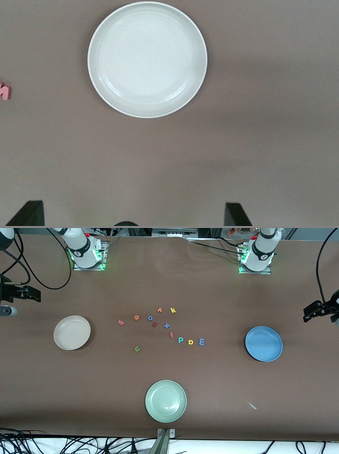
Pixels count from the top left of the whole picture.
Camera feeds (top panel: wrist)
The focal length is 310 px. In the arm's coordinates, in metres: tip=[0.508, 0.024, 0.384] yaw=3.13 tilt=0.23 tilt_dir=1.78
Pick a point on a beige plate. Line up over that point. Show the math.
Beige plate: at (148, 60)
Going straight down, the gripper lands at: (136, 58)
Offset right in the picture ≈ 0.021 m
Offset up in the picture ≈ -0.005 m
Picture right, in the arm's axes = (cos(yaw), sin(yaw)) = (cos(3.13), sin(3.13)) = (-1.000, 0.012)
Picture up, in the arm's axes = (-sin(yaw), cos(yaw)) = (-0.012, -1.000)
Move = offset right * picture right + offset up * picture up = 0.021 * (-1.000, 0.012) + (-0.005) * (-0.012, -1.000) = (-0.021, 0.005) m
Goal = tip + move = (0.508, 0.024) + (-0.021, 0.005) = (0.487, 0.029) m
Distance to move = sqrt((-0.021)^2 + 0.005^2) = 0.022 m
Lined up before the move (within 0.02 m)? 0.022 >= 0.02, so no
